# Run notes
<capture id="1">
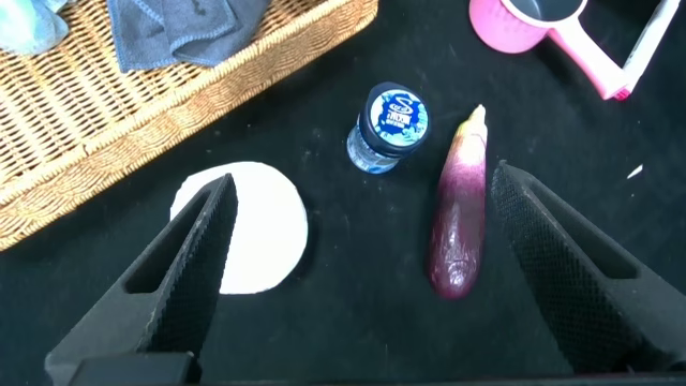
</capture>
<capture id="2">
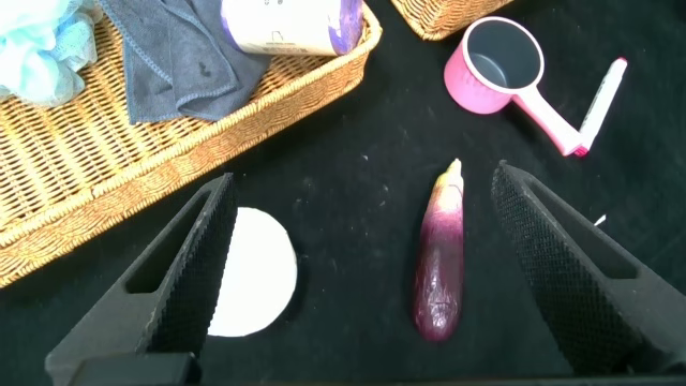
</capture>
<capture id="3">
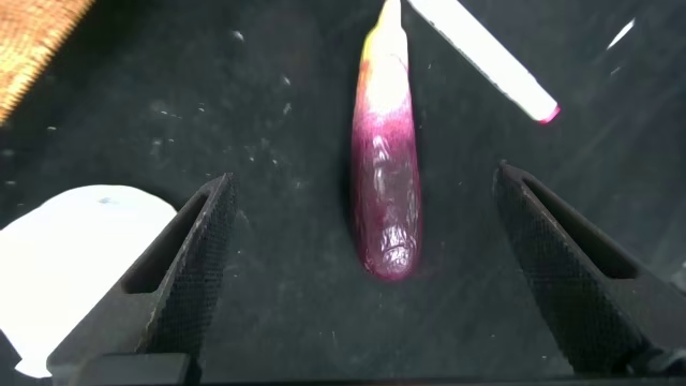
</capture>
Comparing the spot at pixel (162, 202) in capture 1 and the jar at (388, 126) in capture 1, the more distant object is the spot at pixel (162, 202) in capture 1.
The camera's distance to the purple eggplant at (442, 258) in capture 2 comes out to 29cm.
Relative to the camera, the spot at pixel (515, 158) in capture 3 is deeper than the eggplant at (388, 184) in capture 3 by 5cm.
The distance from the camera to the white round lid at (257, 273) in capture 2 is 28cm.
